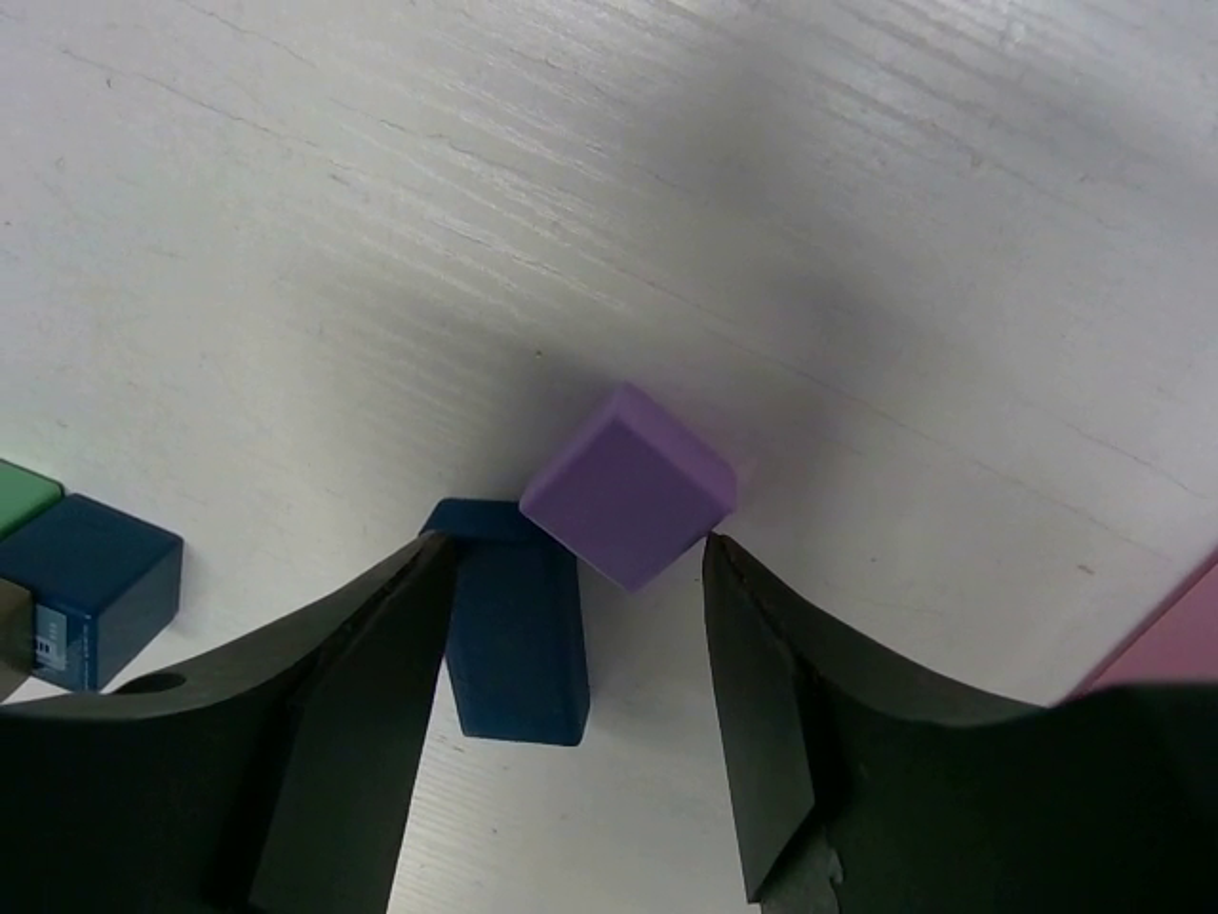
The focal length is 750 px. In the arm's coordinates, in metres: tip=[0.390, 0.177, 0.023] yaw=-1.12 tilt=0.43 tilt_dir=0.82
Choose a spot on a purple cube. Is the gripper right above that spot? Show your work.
Purple cube: at (636, 490)
Going straight down, the gripper lands at: (578, 551)
Error right in the picture ≈ 0.011 m
Error up in the picture ≈ 0.017 m
Picture right, in the arm's axes = (cos(yaw), sin(yaw)) = (cos(-1.12), sin(-1.12)) = (0.436, -0.900)
Picture up, in the arm's axes = (-sin(yaw), cos(yaw)) = (0.900, 0.436)
Move = error right × picture right + error up × picture up = 0.011 × (0.436, -0.900) + 0.017 × (0.900, 0.436) = (0.020, -0.002) m
Target = tip + move = (0.390, 0.177) + (0.020, -0.002) = (0.410, 0.175) m
Distance to move = √(0.020² + (-0.002)²) = 0.02010 m
Lined up (within 0.02 m)? 0.02010 ≥ 0.02, so no
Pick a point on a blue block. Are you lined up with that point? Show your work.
Blue block: at (99, 570)
Going straight down, the gripper lands at: (578, 551)
Error right in the picture ≈ -0.109 m
Error up in the picture ≈ -0.015 m
Picture right, in the arm's axes = (cos(yaw), sin(yaw)) = (cos(-1.12), sin(-1.12)) = (0.436, -0.900)
Picture up, in the arm's axes = (-sin(yaw), cos(yaw)) = (0.900, 0.436)
Move = error right × picture right + error up × picture up = -0.109 × (0.436, -0.900) + (-0.015) × (0.900, 0.436) = (-0.061, 0.092) m
Target = tip + move = (0.390, 0.177) + (-0.061, 0.092) = (0.329, 0.269) m
Distance to move = √((-0.061)² + 0.092²) = 0.110 m
Lined up (within 0.02 m)? 0.110 ≥ 0.02, so no
